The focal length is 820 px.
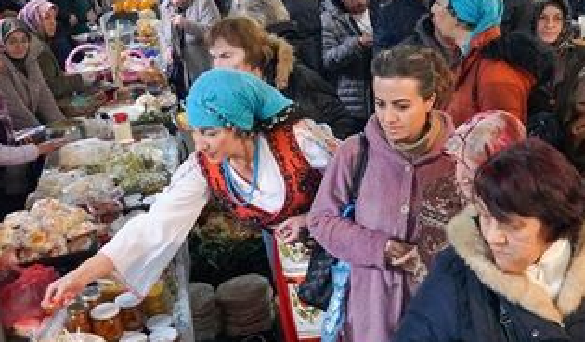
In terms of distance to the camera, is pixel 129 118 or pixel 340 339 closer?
pixel 340 339

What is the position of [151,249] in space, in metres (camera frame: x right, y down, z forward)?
(-0.46, 0.26, 2.81)

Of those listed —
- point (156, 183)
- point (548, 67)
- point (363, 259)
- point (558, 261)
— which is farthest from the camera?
point (156, 183)

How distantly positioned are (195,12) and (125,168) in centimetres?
246

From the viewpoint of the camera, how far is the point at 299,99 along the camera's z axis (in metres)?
3.58

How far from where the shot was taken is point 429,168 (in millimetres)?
2392

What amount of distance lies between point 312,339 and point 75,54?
16.5ft

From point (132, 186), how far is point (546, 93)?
1954 millimetres

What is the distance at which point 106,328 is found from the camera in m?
2.75

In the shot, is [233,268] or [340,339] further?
[233,268]

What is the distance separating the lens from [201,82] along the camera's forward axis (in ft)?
8.71

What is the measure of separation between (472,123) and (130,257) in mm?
1224

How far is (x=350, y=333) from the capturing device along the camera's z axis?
2.70 metres

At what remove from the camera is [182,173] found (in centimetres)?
288

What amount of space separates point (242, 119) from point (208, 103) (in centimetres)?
12

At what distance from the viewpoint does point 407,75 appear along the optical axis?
2.37 meters

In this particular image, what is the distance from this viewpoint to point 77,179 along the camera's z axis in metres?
4.00

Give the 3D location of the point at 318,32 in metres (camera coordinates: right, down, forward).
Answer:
(0.17, -0.89, 5.27)

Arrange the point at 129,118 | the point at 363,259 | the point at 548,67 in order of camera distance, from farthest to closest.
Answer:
the point at 129,118
the point at 548,67
the point at 363,259

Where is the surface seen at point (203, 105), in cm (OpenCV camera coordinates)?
(-28, -21, 264)

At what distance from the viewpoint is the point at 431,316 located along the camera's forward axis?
1824 millimetres

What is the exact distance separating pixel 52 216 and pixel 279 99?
110 cm
